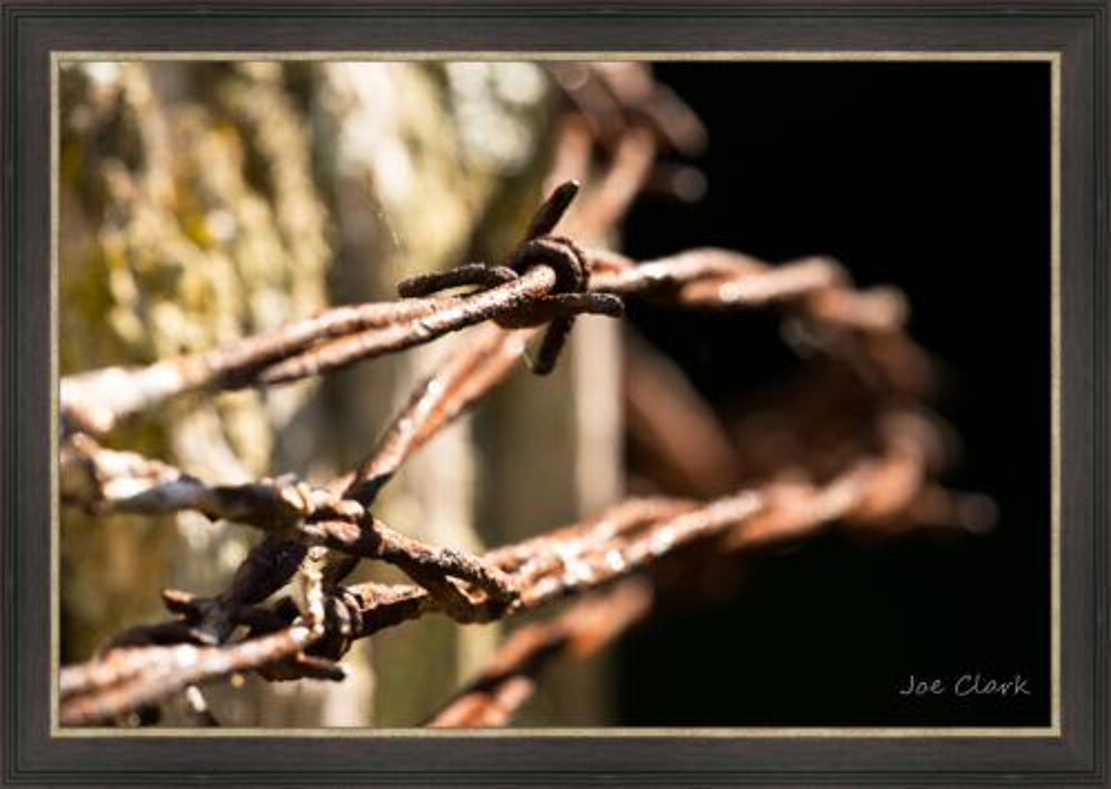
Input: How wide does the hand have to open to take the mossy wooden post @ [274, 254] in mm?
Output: around 100 mm
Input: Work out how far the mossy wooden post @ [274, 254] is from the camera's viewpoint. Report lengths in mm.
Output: around 264 mm
